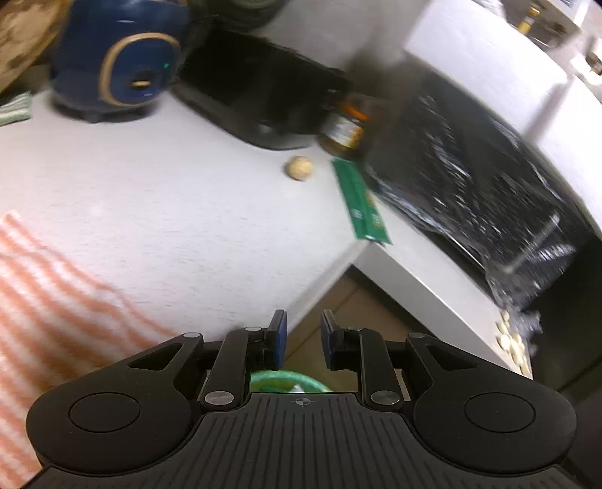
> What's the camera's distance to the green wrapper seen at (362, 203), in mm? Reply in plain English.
In camera coordinates, the green wrapper seen at (362, 203) has a depth of 435 mm.
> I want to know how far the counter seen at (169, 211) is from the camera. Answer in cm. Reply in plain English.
The distance between the lens and the counter seen at (169, 211) is 25.0 cm.
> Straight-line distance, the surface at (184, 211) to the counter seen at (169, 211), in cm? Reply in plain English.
The Euclidean distance from the surface at (184, 211) to the counter seen at (169, 211) measures 1.6 cm.
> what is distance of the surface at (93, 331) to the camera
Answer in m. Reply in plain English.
The surface at (93, 331) has a depth from the camera of 0.133 m.
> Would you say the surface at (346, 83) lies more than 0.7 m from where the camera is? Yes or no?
no
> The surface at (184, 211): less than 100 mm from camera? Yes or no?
no
